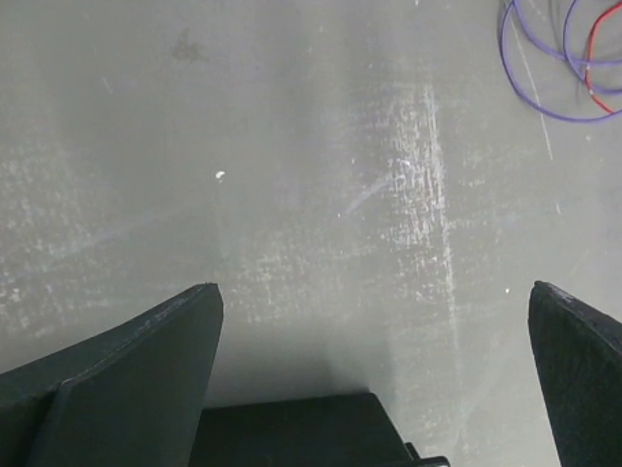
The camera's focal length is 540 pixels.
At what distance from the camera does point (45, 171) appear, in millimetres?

About 240 mm from the camera.

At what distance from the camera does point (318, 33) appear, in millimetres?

About 245 mm from the camera.

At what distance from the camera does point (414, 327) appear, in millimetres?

About 289 mm from the camera.

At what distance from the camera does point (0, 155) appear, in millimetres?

About 235 mm from the camera.

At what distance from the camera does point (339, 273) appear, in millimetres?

About 274 mm from the camera.

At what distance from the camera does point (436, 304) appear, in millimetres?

About 288 mm from the camera.

